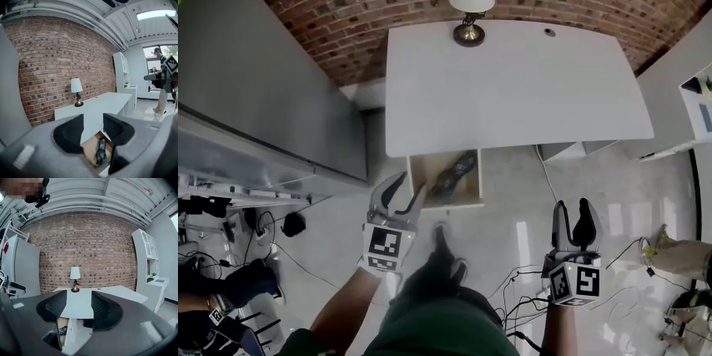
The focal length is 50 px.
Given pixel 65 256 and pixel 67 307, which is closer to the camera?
pixel 67 307

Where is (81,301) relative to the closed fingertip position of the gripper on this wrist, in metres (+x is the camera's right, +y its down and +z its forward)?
(-0.044, 0.329, 0.414)

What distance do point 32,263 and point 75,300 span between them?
0.871m

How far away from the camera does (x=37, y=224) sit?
0.733 meters

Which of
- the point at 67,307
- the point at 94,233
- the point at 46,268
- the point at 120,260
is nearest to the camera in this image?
the point at 67,307

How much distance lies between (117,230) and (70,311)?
164.7 cm

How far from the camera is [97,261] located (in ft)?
3.130

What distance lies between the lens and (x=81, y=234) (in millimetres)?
911

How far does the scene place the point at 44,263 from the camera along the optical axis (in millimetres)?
792

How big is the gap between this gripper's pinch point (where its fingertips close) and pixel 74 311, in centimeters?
41.8

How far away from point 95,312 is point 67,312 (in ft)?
1.388

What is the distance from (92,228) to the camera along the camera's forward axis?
94.8 centimetres

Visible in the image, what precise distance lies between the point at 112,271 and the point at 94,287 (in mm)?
454

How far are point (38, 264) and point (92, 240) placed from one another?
3.679ft

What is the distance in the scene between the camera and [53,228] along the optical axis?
81.5cm

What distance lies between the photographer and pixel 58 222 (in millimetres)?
831

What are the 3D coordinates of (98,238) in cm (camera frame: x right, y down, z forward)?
(20.2, -55.8, 96.2)

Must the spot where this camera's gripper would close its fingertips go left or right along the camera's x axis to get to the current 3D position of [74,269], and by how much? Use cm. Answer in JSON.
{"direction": "left", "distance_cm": 18.2}

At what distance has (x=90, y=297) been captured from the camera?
1.959 feet

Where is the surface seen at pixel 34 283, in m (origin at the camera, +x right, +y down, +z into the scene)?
(-0.897, 0.301, 0.587)

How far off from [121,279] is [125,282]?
0.150m

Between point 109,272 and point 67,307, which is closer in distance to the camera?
point 67,307

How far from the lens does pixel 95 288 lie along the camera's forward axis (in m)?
0.901

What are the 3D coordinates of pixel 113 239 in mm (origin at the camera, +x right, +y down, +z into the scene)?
(546, -574, 1016)

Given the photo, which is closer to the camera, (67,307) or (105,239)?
(67,307)

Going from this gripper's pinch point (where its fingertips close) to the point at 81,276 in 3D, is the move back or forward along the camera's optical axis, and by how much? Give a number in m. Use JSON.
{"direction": "forward", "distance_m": 0.800}

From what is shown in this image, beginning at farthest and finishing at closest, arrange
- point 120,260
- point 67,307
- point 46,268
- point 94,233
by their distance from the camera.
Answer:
point 120,260 → point 94,233 → point 46,268 → point 67,307
